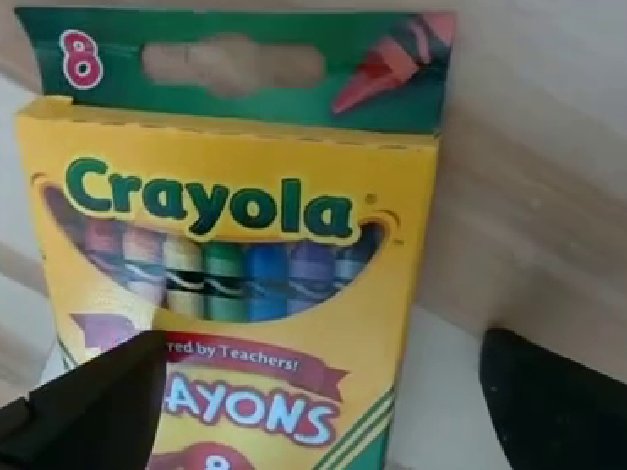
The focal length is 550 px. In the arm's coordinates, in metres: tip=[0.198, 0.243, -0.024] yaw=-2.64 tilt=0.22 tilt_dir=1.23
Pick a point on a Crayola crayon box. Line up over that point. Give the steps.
Crayola crayon box: pixel (239, 274)
Where the gripper would land: (328, 353)
Offset right in the image ≈ -0.014 m
Offset up in the image ≈ 0.025 m
Image right, in the arm's axes = (cos(yaw), sin(yaw)) = (cos(-2.64), sin(-2.64)) = (-0.877, -0.481)
Image up, in the arm's axes = (-sin(yaw), cos(yaw)) = (0.481, -0.877)
Move = offset right × image right + offset up × image up = -0.014 × (-0.877, -0.481) + 0.025 × (0.481, -0.877) = (0.024, -0.015) m
Target = tip + move = (0.198, 0.243) + (0.024, -0.015) = (0.222, 0.228) m
Length of the move = √(0.024² + (-0.015)²) = 0.028 m
Lined up already (within 0.02 m)? 0.028 ≥ 0.02, so no
